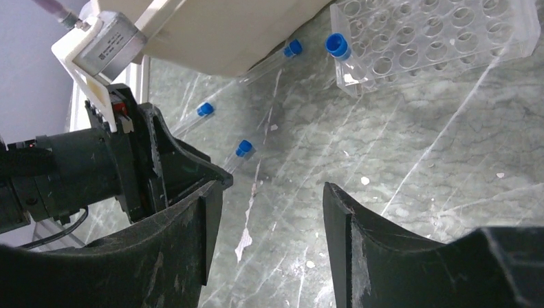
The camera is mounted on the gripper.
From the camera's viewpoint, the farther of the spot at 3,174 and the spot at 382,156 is the spot at 382,156.
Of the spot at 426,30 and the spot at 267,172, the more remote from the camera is the spot at 267,172.
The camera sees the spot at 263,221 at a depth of 0.315 m.
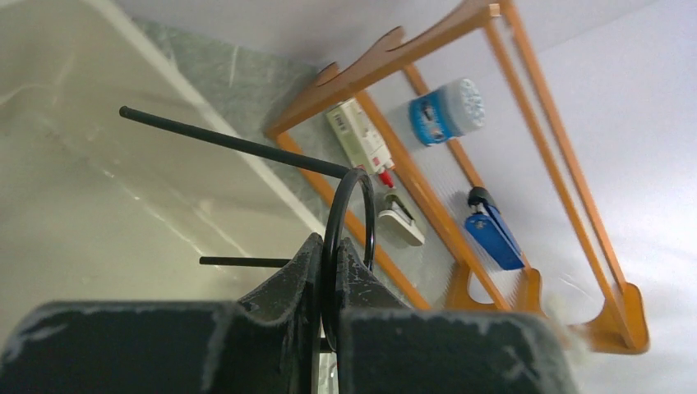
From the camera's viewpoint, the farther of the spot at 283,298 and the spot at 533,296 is the spot at 533,296.
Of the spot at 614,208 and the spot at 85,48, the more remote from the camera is the spot at 614,208.
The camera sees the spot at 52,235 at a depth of 0.276 m.
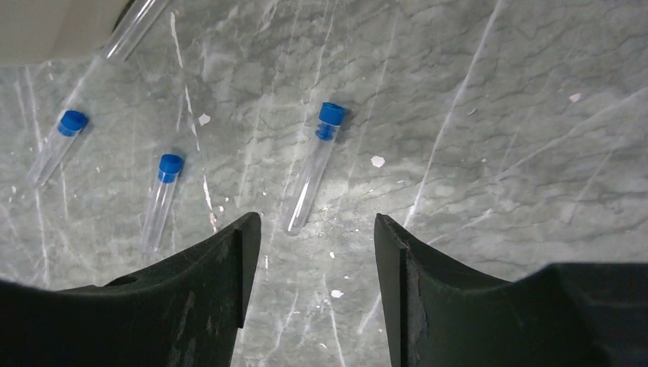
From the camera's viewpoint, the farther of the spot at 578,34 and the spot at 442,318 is the spot at 578,34.
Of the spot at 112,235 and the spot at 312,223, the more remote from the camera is the spot at 112,235.
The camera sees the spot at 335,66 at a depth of 0.178 m.
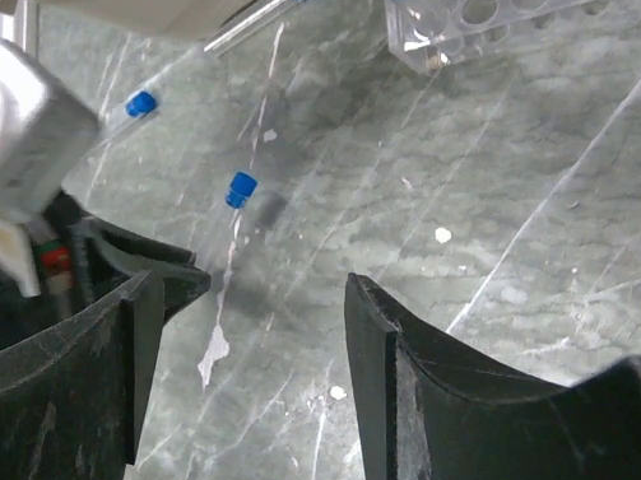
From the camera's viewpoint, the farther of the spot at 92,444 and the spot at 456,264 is the spot at 456,264.
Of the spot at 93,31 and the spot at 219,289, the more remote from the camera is the spot at 93,31.
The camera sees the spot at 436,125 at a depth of 0.260 m.
